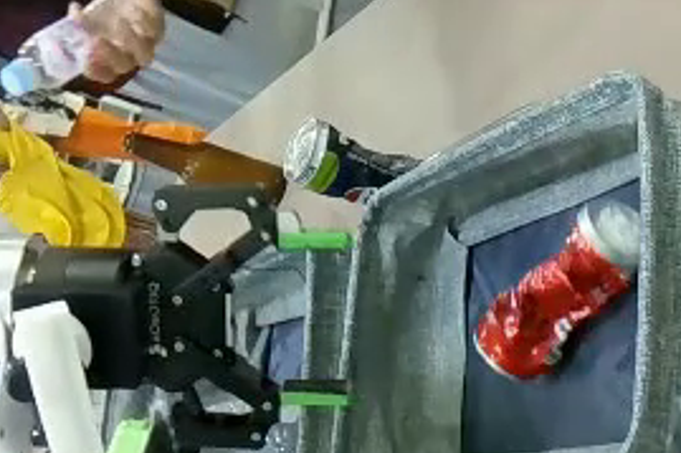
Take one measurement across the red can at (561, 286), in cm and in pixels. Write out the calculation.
Actual size ≈ 4.3 cm
Edges: (540, 265), (590, 315)
Size in pixels = √((590 - 540)² + (315 - 265)²) = 71 px
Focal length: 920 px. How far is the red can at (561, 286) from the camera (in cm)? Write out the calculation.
Depth = focal length × actual size / size in pixels = 920 × 4.3 / 71 = 55.7 cm
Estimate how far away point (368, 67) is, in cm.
95.9
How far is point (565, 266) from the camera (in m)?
0.536
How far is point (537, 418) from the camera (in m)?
0.569
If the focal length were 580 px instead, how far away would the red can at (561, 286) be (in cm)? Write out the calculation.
Depth = focal length × actual size / size in pixels = 580 × 4.3 / 71 = 35.1 cm
